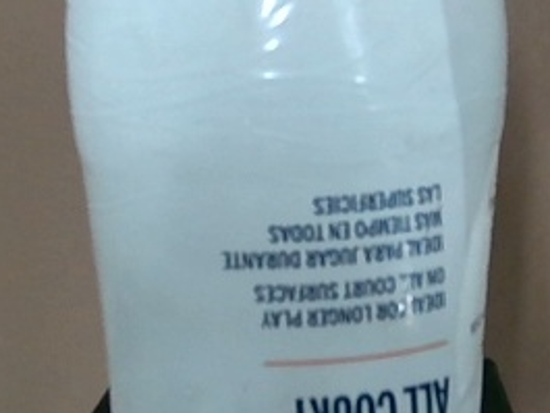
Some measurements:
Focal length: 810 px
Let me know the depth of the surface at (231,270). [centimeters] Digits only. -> 12.0
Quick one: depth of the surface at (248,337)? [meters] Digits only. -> 0.122
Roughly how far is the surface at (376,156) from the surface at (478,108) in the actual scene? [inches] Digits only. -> 0.7
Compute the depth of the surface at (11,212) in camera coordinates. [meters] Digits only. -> 0.267
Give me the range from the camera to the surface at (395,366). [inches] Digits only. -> 4.9
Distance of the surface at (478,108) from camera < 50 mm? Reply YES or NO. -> NO
